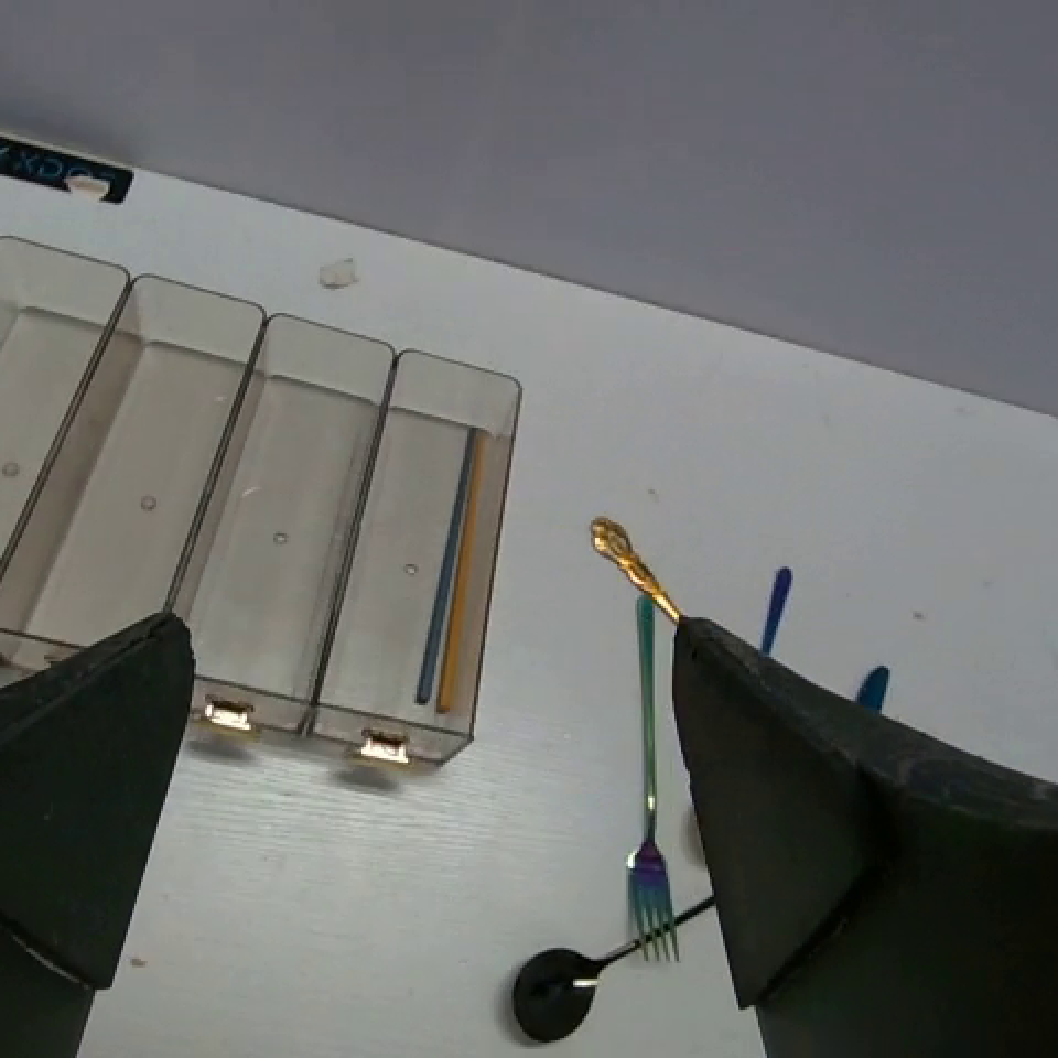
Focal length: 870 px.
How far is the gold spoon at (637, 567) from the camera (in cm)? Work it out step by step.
True size ≈ 7.3 cm
Edge pixels: (592, 522), (673, 603)
Size in the image = √((673 − 592)² + (603 − 522)²) = 115 px
Depth = focal length × true size / size in the image = 870 × 7.3 / 115 = 55.2 cm
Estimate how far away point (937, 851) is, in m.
0.07
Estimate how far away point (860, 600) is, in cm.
59.1
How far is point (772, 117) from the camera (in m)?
0.52
